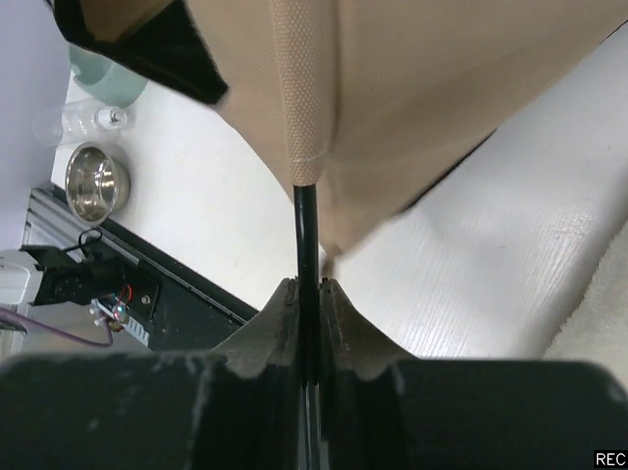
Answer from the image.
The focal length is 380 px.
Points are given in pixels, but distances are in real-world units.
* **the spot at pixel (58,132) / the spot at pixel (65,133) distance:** 2.0 cm
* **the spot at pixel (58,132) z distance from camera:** 63.9 cm
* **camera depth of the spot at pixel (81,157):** 61.8 cm
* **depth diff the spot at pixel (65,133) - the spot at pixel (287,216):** 14.5 cm
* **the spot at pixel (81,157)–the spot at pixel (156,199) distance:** 15.2 cm
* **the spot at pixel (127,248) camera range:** 63.2 cm
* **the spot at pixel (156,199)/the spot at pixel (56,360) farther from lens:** the spot at pixel (156,199)
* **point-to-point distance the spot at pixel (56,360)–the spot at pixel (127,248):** 66.3 cm
